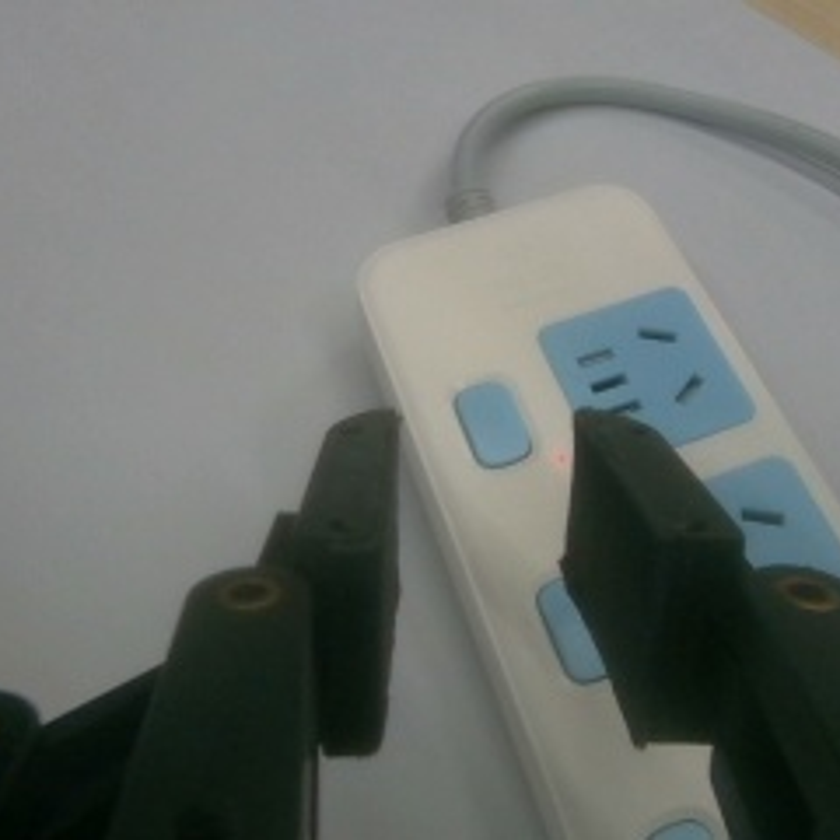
The blue switch near [491, 421] lies at a distance from the power strip near [659, 351] of about 4 cm.
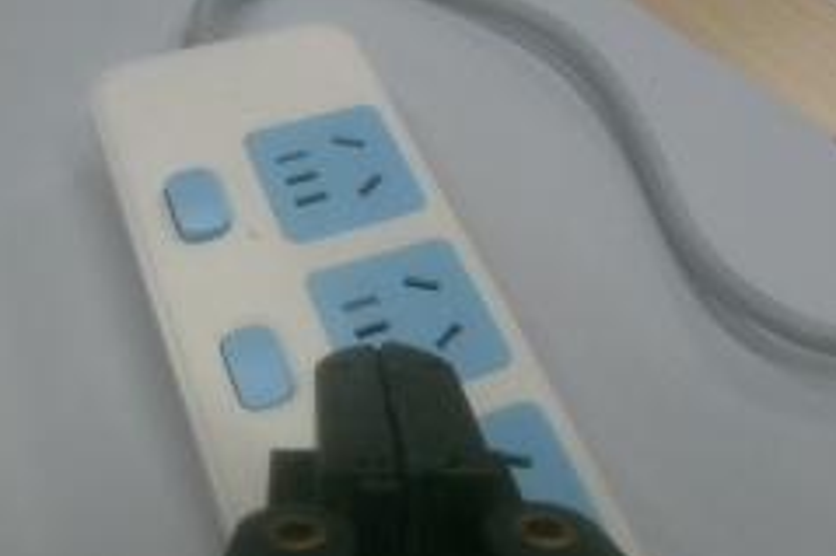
The switch near [257, 365] lies at a distance from the strip near [166, 131] of about 7 cm.
